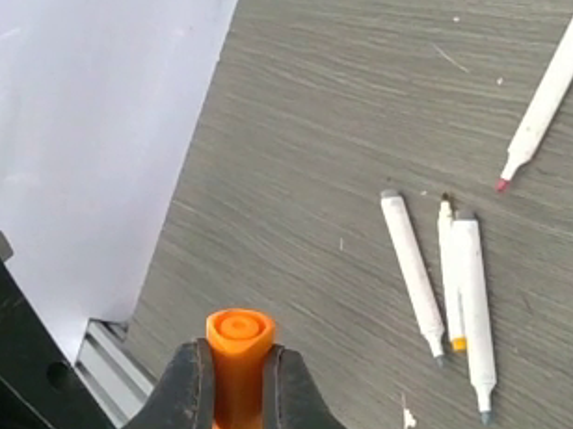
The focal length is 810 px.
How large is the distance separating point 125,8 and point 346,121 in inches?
9.94

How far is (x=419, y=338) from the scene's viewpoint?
17.40 inches

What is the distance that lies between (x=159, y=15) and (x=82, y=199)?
17.1cm

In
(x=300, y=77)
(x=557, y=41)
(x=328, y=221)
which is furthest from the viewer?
(x=300, y=77)

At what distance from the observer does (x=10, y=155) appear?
656 mm

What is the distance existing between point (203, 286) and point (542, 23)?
314 mm

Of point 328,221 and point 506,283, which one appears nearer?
point 506,283

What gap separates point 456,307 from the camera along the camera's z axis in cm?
41.8

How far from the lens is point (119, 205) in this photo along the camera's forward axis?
72.4 cm

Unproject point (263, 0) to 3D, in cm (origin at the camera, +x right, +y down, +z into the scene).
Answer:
(-1.8, -16.4, 63.4)

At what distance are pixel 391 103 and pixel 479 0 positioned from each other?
7.7 centimetres

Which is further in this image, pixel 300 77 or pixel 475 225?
pixel 300 77

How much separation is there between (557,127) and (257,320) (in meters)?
0.31

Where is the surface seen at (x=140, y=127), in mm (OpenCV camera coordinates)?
(-129, -76, 713)

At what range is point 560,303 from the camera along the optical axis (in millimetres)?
381

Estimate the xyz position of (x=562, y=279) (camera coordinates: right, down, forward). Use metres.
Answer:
(0.130, 0.031, 0.383)

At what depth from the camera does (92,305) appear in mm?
738

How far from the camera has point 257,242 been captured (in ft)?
1.89

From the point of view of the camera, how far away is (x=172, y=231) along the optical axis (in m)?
0.67

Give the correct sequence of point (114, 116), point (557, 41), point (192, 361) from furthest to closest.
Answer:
point (114, 116) → point (557, 41) → point (192, 361)

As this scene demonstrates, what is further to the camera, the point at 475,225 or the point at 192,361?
the point at 475,225

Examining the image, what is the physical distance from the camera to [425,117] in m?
0.47

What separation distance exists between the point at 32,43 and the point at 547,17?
1.315 ft
